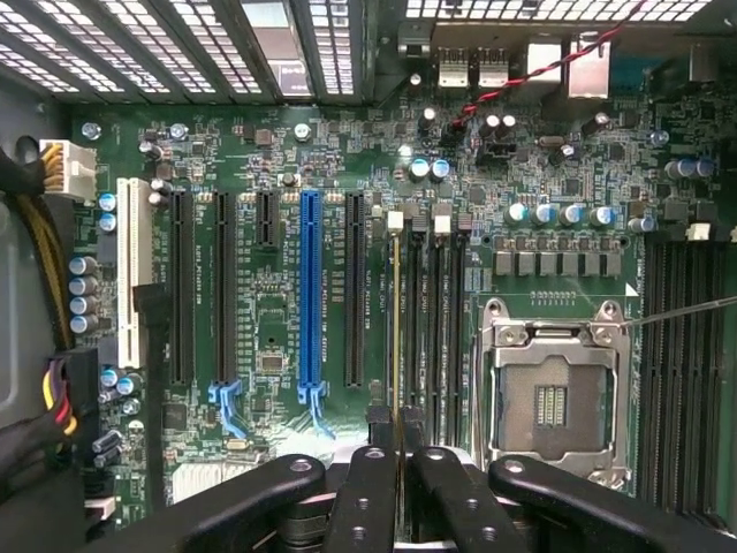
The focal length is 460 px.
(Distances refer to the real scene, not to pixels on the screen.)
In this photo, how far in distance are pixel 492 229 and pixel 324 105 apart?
10.0 cm

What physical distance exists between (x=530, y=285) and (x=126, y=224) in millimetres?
190

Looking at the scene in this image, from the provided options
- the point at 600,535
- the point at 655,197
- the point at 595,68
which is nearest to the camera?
the point at 600,535

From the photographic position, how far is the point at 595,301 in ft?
0.716

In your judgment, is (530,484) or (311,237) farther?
(311,237)

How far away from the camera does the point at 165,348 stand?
215 millimetres

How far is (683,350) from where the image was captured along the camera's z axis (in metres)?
0.219

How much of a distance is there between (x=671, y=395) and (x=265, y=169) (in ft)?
0.730

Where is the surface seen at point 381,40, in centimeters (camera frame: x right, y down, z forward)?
(0.6, -10.3, 19.2)

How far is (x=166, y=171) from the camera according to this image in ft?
0.701

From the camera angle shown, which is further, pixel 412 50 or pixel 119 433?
pixel 119 433

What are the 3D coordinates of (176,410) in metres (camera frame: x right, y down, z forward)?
(-0.093, 0.063, 0.219)

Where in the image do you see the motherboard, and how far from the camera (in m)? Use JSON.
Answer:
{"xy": [265, 149], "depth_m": 0.216}

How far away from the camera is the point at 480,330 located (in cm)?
21.1

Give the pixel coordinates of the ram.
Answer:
[397, 334]

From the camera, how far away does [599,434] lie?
0.218 metres

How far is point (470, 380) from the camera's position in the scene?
0.715 feet

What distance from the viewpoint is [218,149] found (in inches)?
8.49

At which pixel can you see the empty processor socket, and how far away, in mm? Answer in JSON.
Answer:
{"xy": [549, 398], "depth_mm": 218}

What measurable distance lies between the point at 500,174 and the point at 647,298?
0.303 ft
